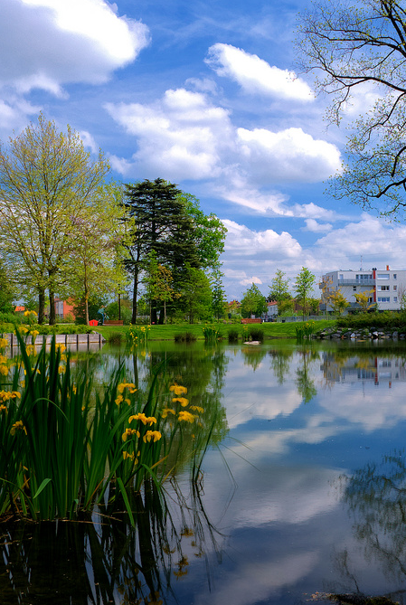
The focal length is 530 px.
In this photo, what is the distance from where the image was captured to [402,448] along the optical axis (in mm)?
5145

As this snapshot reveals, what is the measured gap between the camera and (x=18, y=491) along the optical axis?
332 cm

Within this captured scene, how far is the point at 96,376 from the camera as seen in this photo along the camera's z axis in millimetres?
9170

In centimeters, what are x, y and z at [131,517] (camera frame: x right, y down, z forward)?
(-39, 120, 305)

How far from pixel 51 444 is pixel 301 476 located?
2151 millimetres

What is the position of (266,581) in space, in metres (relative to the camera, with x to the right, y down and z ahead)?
(0.32, 1.40, 2.72)

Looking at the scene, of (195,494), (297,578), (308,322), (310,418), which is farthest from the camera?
(308,322)

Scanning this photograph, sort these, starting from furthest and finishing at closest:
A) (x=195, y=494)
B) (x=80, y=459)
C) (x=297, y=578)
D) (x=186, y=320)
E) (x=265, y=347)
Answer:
(x=186, y=320)
(x=265, y=347)
(x=195, y=494)
(x=80, y=459)
(x=297, y=578)

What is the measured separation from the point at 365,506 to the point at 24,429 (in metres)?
2.34

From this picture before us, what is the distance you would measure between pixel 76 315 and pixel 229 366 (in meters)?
28.1

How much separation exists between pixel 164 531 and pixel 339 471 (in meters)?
1.76

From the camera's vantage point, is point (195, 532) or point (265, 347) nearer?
point (195, 532)

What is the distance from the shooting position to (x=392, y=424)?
6.13 m

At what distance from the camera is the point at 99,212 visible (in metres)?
28.1

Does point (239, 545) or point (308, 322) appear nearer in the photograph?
point (239, 545)

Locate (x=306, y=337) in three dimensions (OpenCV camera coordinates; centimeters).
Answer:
(534, 180, 2697)

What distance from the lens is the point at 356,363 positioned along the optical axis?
44.6 ft

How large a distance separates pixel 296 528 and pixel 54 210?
24.4m

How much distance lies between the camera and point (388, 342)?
22333mm

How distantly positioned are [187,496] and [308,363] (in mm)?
9997

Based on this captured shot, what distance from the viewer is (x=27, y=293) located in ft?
87.9

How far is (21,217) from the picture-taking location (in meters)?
25.9

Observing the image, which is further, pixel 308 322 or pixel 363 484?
pixel 308 322
